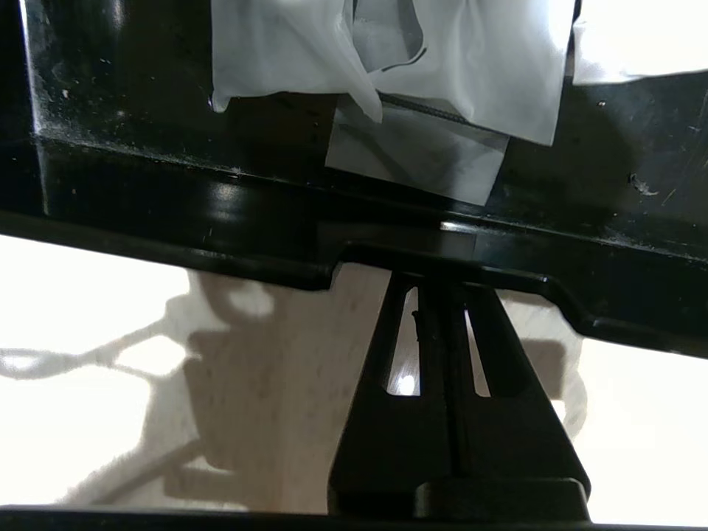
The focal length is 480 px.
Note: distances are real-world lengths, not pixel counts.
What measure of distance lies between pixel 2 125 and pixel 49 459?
0.366 ft

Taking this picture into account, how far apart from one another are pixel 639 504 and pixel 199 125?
7.52 inches

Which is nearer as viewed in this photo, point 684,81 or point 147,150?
point 684,81

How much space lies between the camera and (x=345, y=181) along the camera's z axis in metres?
0.131

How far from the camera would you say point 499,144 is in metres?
0.120

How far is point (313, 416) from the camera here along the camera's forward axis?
0.162m

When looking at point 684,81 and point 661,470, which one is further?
point 661,470

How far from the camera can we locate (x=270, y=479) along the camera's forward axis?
17.2 centimetres

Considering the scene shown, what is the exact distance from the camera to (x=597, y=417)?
6.03 inches

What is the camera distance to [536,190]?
12.6 centimetres

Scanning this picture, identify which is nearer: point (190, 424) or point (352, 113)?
point (352, 113)

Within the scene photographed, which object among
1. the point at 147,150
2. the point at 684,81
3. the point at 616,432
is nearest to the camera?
the point at 684,81

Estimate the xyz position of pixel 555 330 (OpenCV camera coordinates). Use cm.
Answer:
(6.2, 2.0, 14.3)

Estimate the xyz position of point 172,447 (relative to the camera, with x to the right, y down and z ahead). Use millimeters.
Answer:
(-61, 62, 167)

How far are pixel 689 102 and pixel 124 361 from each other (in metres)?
0.176

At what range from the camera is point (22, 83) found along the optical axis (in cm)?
12.7

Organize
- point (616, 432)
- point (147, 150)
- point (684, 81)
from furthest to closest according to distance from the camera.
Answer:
point (616, 432), point (147, 150), point (684, 81)

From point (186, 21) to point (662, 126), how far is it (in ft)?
0.397

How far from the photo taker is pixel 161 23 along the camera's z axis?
0.392 feet

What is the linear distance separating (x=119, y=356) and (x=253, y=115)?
0.286 feet

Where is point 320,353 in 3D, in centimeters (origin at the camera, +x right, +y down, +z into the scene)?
(-1.0, 2.8, 15.3)

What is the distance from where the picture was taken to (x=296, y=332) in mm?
150
